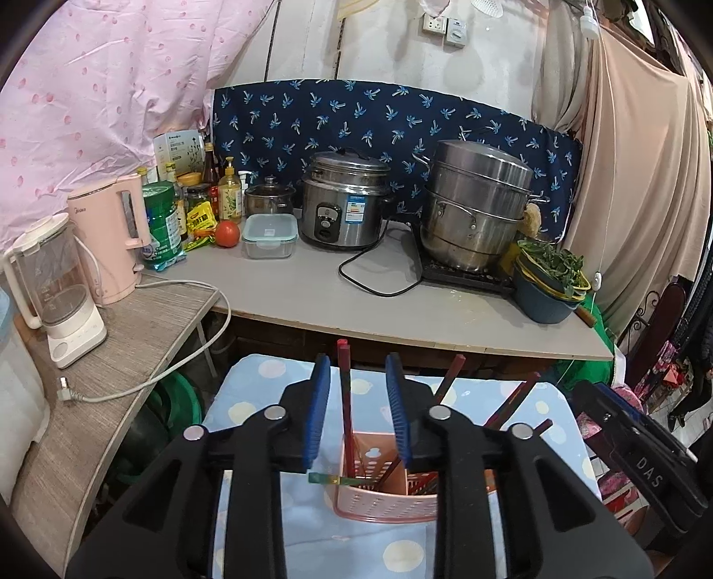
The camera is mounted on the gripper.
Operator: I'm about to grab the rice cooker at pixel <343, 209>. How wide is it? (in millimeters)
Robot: 225 mm
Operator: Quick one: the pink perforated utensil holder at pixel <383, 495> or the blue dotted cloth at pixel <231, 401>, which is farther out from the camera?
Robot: The blue dotted cloth
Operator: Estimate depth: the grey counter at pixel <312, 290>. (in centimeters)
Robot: 61 cm
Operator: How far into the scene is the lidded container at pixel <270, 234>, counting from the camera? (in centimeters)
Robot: 67 cm
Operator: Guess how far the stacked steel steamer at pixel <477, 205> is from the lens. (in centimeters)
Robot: 58 cm
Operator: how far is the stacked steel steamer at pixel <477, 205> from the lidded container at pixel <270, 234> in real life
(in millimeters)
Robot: 514 mm
